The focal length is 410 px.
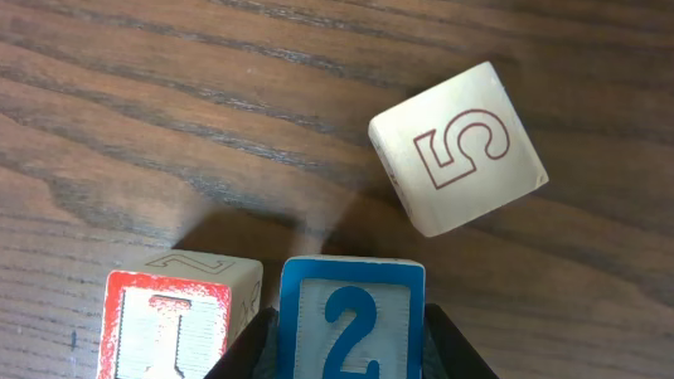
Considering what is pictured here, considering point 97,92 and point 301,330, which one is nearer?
point 301,330

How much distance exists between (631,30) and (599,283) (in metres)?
0.074

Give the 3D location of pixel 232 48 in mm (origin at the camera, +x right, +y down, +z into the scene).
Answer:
(-31, -42, 122)

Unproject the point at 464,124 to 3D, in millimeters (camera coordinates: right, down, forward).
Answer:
(28, -14, 88)

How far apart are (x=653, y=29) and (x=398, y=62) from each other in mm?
73

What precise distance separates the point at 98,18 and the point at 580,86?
14.5 cm

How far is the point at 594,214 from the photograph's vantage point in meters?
0.116

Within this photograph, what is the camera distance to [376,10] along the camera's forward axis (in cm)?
12.0

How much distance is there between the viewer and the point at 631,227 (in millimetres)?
116

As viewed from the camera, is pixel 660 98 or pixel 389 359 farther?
pixel 660 98

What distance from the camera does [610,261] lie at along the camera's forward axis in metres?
0.116

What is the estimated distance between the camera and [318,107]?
0.397ft

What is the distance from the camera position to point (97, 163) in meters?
0.125

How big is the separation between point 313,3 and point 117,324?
0.100 meters

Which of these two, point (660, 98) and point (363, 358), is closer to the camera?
point (363, 358)

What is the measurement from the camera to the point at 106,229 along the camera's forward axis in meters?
0.125

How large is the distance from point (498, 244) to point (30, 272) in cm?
14.3

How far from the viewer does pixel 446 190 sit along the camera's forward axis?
0.089 meters

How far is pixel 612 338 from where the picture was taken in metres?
0.117

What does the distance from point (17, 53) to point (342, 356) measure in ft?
0.438

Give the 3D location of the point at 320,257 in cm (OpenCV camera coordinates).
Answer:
(-0.3, 1.5, 8.8)
